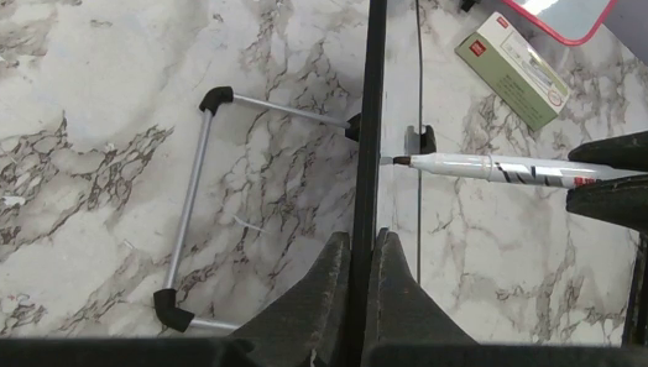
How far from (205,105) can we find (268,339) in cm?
28.8

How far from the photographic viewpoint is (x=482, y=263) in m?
0.40

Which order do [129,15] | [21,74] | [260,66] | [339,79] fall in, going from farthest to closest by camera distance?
1. [339,79]
2. [260,66]
3. [129,15]
4. [21,74]

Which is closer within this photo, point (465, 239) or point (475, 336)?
point (475, 336)

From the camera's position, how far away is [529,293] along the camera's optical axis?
1.336ft

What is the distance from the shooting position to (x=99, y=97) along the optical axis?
1.079 ft

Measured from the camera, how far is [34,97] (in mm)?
313

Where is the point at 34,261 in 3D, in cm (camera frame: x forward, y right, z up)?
(27.8, -13.9, -3.8)

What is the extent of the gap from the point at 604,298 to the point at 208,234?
34.1 cm

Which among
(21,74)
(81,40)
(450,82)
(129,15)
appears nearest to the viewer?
(21,74)

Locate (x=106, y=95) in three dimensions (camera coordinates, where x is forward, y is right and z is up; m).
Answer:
(0.331, -0.126, 0.052)

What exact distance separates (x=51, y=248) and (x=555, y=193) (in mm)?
398

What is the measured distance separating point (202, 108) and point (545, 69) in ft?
1.08

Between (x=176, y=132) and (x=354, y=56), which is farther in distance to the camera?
(x=354, y=56)

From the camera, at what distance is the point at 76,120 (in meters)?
0.32

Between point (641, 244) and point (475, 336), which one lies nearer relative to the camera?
point (475, 336)

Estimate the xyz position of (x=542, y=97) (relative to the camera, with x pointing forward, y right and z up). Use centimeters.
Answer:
(47.3, 20.1, 8.0)

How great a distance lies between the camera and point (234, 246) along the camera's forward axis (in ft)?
1.06

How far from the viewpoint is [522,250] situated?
16.68 inches

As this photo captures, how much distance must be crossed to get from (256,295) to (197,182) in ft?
0.25

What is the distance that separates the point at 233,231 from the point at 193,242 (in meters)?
0.02

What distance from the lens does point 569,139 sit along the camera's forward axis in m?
0.52

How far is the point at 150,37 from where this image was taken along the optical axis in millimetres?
361
